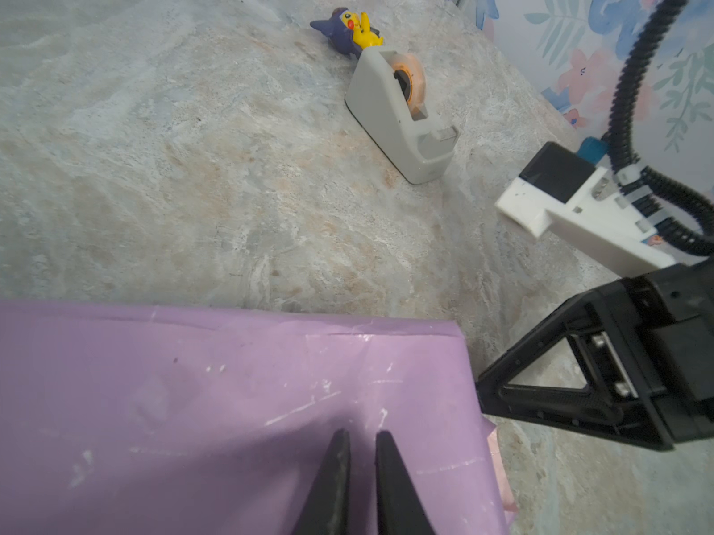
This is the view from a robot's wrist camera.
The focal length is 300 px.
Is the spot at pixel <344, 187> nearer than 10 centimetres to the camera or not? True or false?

false

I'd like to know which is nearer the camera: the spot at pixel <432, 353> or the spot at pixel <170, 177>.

the spot at pixel <432, 353>

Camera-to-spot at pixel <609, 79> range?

45.9 centimetres

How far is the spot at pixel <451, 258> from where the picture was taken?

26.0 centimetres

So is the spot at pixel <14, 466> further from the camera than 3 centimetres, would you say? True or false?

true

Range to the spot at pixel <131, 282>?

17.5 centimetres

